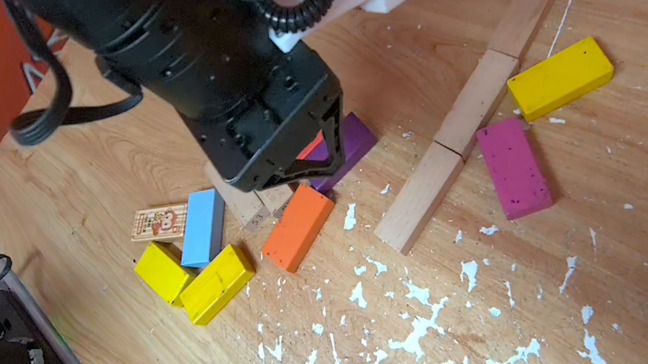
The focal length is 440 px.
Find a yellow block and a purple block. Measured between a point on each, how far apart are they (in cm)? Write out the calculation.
Yellow block: at (577, 70), depth ≈ 29.3 cm
Purple block: at (520, 184), depth ≈ 28.3 cm
Difference in the image plane ≈ 8.3 cm
Depth difference = 29.3 − 28.3 = 1.0 cm
Total distance = √(difference in the image plane² + depth difference²) = √(8.3² + 1.0²) = 8.4 cm
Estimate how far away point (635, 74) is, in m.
0.29
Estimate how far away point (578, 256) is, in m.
0.27
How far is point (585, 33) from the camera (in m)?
0.31
